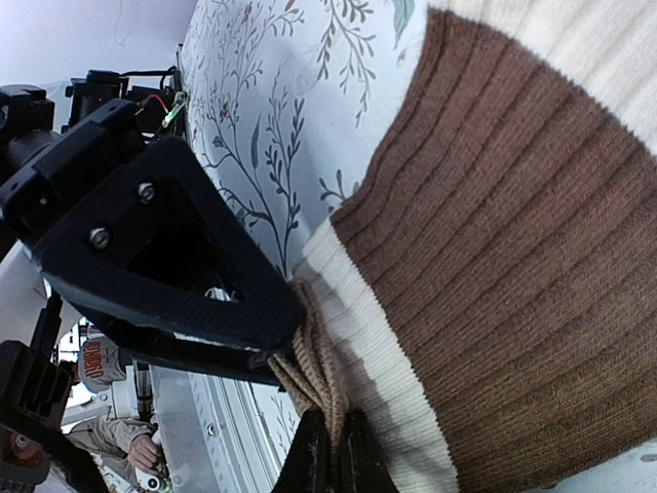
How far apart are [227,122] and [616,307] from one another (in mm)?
227

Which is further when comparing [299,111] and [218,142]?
[218,142]

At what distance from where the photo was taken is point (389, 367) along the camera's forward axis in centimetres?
8.0

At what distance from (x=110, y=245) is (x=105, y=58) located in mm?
622

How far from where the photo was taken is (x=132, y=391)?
0.78m

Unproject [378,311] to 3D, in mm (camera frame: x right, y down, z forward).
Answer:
(12, 17, 85)

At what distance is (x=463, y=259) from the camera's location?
65 mm

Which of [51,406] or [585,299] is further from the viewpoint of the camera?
[51,406]

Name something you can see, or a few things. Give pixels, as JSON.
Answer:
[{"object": "brown band", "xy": [513, 257]}]

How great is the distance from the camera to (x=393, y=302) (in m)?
0.08

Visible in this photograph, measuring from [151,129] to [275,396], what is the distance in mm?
375

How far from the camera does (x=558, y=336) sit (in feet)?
0.16

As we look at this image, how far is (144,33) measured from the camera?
484 mm

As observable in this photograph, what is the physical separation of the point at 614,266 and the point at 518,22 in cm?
5.0

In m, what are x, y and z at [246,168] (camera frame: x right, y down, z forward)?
(-0.044, -0.039, 0.177)

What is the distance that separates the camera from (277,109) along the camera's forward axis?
152 mm

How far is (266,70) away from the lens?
168 millimetres
